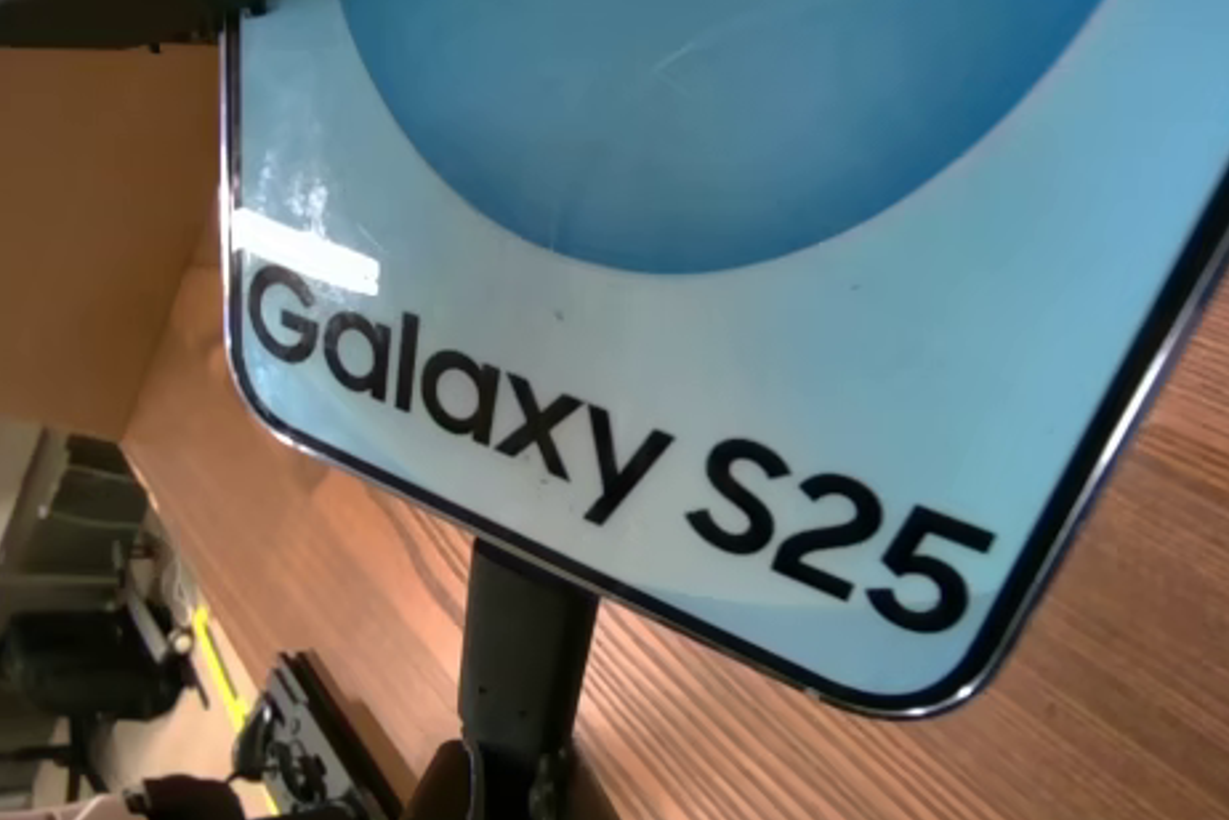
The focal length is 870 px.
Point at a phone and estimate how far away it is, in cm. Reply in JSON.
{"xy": [719, 275], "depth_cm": 5.3}
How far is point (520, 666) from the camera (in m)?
0.084
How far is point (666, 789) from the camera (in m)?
0.381
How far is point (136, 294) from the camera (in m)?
0.801
